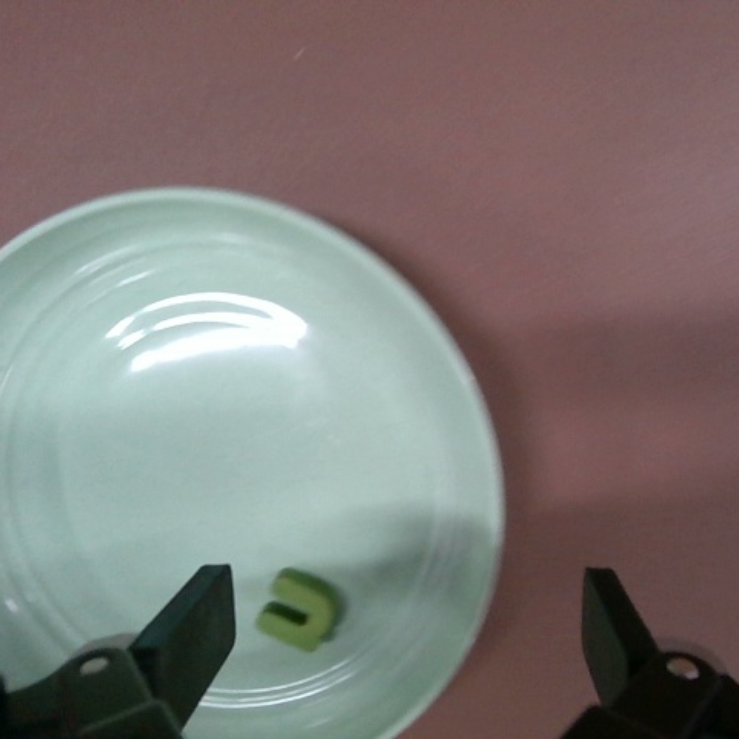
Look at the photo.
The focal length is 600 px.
Prompt: how wide the green foam u-shaped letter at 302,608 is?
Response: 25 mm.

Prompt: Depth to the green foam u-shaped letter at 302,608, please.
Response: 208 mm.

Prompt: The pale mint-green plate at 86,447 — depth?
Response: 213 mm.

